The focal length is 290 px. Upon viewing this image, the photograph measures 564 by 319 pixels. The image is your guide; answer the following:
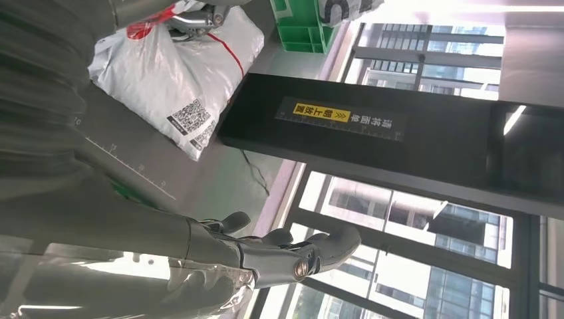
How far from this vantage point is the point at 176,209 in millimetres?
449

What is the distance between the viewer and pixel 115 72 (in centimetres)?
29.5

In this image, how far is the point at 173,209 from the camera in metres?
0.44

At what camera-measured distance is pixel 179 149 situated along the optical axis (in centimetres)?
42.8

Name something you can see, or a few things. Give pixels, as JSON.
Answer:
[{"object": "package", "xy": [179, 74]}]
